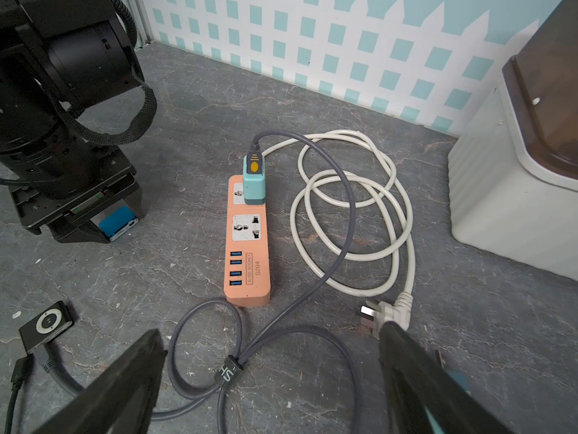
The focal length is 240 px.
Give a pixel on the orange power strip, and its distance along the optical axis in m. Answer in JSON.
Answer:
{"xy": [248, 277], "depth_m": 0.258}

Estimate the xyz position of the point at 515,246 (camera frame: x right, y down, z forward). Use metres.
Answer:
(0.267, 0.033, 0.316)

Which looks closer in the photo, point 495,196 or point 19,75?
point 19,75

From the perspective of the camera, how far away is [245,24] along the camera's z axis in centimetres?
52.7

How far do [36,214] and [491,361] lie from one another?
46.5cm

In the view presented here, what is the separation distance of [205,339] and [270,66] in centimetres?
55.6

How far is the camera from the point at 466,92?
0.458 metres

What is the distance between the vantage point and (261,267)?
26.6cm

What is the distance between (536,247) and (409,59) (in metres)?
0.343

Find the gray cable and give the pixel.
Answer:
[351,210]

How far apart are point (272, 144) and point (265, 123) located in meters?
0.057

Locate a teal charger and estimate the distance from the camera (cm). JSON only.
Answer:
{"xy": [254, 184], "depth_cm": 27.5}

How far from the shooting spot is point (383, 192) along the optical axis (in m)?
0.360

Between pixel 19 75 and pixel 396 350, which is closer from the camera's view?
pixel 396 350

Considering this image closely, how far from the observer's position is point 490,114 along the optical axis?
12.47 inches

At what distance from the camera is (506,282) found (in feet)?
1.043

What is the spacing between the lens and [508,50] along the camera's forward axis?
0.401 meters

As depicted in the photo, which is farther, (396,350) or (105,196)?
(105,196)

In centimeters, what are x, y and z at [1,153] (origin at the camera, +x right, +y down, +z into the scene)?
(-21.2, -4.3, 15.7)

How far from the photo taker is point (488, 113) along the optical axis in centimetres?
32.0
